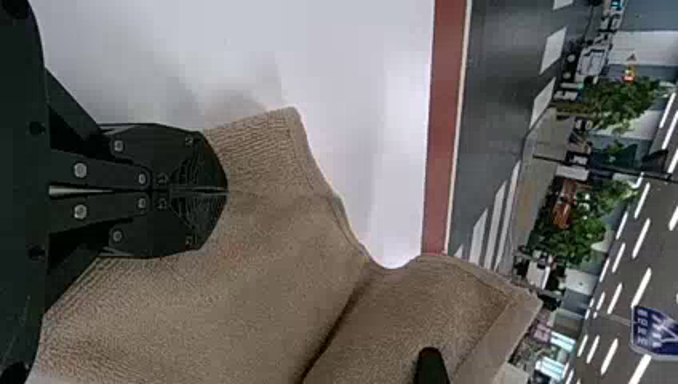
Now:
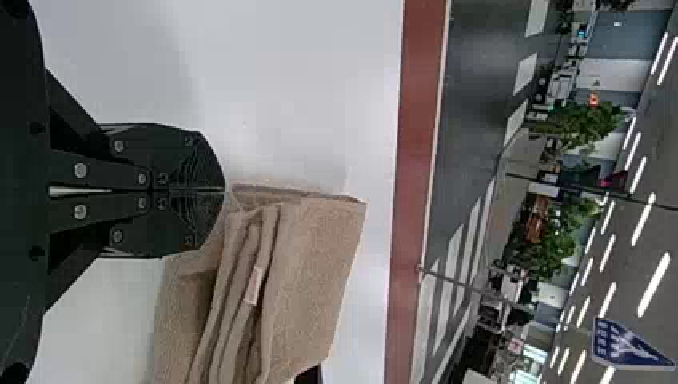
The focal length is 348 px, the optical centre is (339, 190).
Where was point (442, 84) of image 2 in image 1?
[465, 61]
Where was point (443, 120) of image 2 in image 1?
[467, 100]
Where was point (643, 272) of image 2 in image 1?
out of view
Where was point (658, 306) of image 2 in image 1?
out of view
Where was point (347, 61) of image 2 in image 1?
out of view
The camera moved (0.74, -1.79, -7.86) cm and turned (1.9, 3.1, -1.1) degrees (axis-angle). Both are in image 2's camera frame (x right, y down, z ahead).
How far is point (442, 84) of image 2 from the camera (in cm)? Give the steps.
In image 1: (465, 61)
Lens distortion: small
Corrected for the turn = (465, 61) rotated by (-1.9, -3.1, 1.1) degrees = (445, 78)
Parallax in y = 78 − 84 = -6 px, too small to triangulate
Estimated depth ≈ 294.1 cm
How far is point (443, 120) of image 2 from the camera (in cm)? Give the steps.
In image 1: (467, 100)
Lens distortion: small
Corrected for the turn = (467, 100) rotated by (-1.9, -3.1, 1.1) degrees = (447, 116)
Parallax in x = 447 − 443 = 4 px, too small to triangulate
Estimated depth ≈ 318.1 cm
